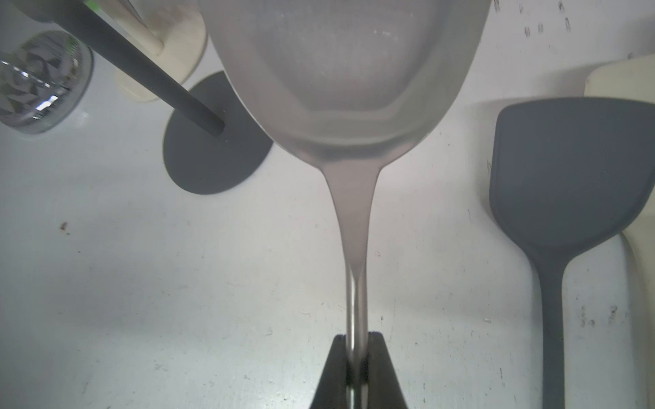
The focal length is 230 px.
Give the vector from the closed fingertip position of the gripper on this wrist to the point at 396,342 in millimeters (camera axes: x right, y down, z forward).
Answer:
(39, 41, 77)

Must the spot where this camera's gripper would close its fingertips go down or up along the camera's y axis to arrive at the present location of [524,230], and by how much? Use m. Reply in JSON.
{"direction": "up", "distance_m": 0.038}

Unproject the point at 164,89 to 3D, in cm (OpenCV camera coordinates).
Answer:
(-14.5, -9.6, 19.2)

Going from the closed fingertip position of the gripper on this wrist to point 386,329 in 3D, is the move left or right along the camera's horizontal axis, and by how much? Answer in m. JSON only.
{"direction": "right", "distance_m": 0.032}

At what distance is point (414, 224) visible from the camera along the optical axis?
189 millimetres

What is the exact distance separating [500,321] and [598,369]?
0.056 metres

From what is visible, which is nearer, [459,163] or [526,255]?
[526,255]

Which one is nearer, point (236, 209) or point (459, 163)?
point (459, 163)

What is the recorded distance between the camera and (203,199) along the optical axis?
9.49 inches

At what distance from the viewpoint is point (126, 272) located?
0.239 meters

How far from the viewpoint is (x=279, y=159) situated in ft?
0.765

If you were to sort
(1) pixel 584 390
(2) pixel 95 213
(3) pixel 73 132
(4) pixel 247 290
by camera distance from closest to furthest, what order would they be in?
(1) pixel 584 390 < (4) pixel 247 290 < (2) pixel 95 213 < (3) pixel 73 132

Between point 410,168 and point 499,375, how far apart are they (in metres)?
0.152

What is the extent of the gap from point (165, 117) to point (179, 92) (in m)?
0.106

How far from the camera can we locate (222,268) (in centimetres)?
21.7

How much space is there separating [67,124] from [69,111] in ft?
0.065

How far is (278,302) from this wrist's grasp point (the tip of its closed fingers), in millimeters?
120

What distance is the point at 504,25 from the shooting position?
0.217m

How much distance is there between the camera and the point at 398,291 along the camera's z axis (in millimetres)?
179

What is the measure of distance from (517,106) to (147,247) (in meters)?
0.364

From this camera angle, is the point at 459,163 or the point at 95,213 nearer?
the point at 459,163

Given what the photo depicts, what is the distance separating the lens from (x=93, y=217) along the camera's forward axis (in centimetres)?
26.5

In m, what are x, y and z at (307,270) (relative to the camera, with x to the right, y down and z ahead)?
(-0.025, 0.049, 0.199)

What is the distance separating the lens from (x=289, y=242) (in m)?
0.209

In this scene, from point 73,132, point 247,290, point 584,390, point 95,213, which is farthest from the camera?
point 73,132

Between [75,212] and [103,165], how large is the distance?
6.0cm

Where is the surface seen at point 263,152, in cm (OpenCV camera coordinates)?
(-7.6, -5.7, 23.6)
